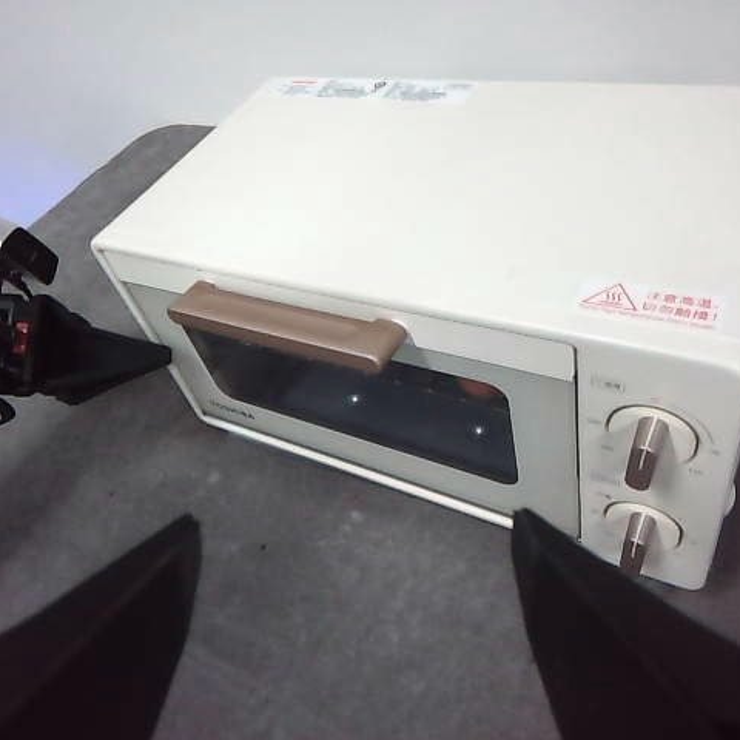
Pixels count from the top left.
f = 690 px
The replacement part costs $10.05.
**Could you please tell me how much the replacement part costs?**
$10.05

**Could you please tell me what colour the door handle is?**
Brown

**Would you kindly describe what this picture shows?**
A cream-coloured toaster oven with a brown handle and two knobs sits on a dark grey surface, with black gripper fingers in the foreground and part of another robotic gripper at the left.

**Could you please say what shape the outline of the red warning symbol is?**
Triangular

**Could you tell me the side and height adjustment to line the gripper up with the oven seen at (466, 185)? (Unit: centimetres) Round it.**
right 6 centimetres, then up 3 centimetres

